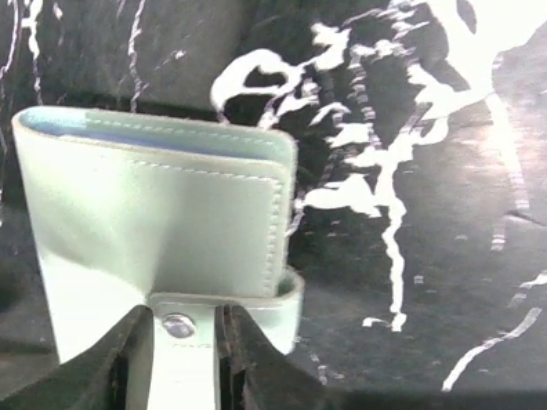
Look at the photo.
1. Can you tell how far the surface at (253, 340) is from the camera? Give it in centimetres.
Roughly 11.5cm.
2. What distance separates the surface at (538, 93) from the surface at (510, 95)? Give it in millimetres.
5mm
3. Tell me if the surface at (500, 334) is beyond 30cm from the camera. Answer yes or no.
No.
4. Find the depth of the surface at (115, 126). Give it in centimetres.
Its depth is about 14.2cm.
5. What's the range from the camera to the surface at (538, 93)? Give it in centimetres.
The depth is 12.5cm.
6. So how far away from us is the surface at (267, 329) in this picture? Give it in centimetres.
Approximately 15.1cm.
